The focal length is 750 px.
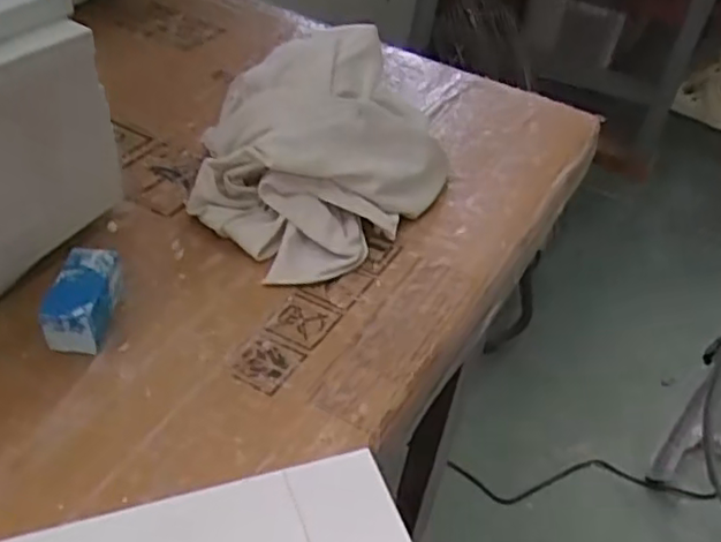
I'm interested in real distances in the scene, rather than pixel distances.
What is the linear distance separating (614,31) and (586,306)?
3.310 feet

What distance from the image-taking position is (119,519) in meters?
0.29

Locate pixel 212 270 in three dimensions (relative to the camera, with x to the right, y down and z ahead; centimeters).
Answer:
(-8.3, 0.0, 42.2)

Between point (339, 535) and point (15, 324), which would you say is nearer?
point (339, 535)

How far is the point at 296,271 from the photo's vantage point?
42.1 cm

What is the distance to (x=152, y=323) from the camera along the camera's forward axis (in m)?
0.39

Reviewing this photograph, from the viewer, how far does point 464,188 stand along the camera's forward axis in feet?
1.67

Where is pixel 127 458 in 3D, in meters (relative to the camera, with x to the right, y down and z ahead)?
(-0.101, 0.081, 0.325)

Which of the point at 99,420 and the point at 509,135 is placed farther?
the point at 509,135

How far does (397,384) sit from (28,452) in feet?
0.56

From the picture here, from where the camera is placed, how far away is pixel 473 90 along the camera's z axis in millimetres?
615

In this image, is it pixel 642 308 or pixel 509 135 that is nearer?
pixel 509 135

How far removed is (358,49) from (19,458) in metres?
0.30

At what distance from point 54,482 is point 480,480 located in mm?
1019

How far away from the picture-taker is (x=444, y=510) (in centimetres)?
119.6

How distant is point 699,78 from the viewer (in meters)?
2.34

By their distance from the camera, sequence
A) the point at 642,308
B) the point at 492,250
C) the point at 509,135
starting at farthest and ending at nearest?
the point at 642,308 → the point at 509,135 → the point at 492,250

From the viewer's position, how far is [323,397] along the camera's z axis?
36.1cm

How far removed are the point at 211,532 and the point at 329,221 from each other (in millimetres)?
207

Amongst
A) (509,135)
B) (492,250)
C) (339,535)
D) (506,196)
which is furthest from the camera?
(509,135)

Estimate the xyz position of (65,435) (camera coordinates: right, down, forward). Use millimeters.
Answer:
(-129, 72, 328)

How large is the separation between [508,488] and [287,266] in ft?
3.10

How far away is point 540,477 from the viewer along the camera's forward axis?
1.27 m
